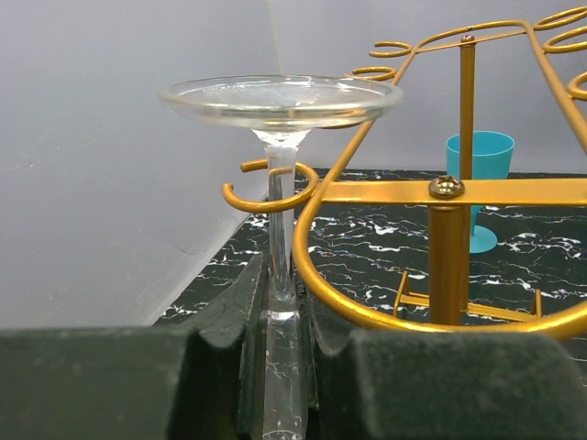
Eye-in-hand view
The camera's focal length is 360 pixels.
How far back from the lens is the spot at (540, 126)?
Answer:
I'd estimate 0.681 m.
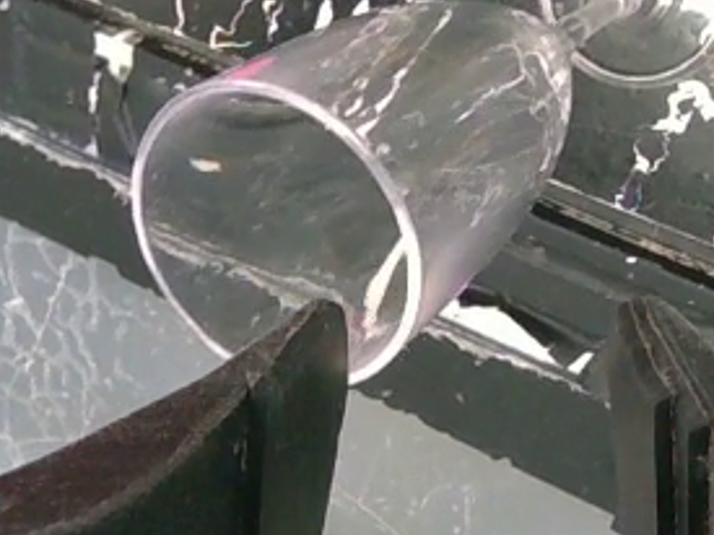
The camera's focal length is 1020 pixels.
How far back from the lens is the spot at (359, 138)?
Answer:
I'd estimate 0.149 m.
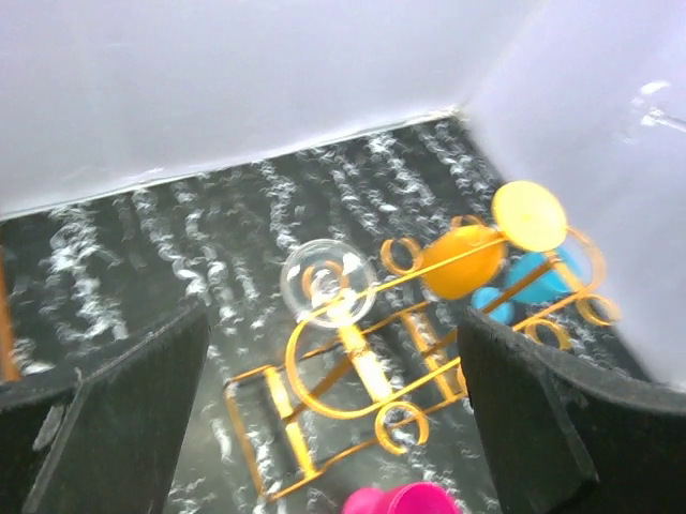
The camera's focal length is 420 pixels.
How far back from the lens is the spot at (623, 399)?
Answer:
I'd estimate 0.067 m.
